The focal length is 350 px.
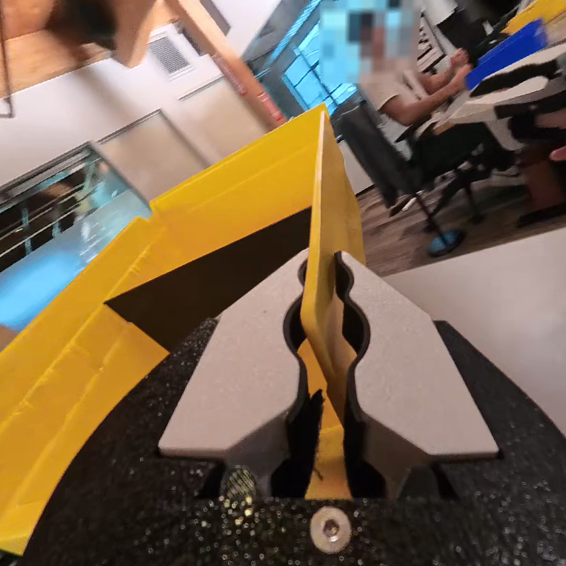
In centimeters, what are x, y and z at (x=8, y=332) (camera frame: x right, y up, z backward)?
(-107.2, -20.0, -154.4)

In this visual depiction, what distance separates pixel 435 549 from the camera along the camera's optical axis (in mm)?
45

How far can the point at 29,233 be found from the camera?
3.69m

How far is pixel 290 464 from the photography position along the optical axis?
0.404ft

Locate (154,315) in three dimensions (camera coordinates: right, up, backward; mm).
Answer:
(-99, -26, -292)

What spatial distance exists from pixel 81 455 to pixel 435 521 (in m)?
0.06

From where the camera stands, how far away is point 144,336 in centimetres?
30.7

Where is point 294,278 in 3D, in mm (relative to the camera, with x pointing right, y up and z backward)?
(5, 1, -112)

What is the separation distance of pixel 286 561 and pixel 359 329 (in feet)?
0.20

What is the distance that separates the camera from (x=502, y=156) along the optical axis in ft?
6.10

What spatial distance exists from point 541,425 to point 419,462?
0.03m

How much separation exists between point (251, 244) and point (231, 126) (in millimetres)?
5287

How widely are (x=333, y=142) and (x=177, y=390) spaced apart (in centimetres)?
24.0

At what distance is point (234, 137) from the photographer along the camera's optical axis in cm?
501.7

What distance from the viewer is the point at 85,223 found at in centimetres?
393.8

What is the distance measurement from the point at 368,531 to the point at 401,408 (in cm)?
2.6

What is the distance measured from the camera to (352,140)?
6.980 ft

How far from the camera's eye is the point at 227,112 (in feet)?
16.53
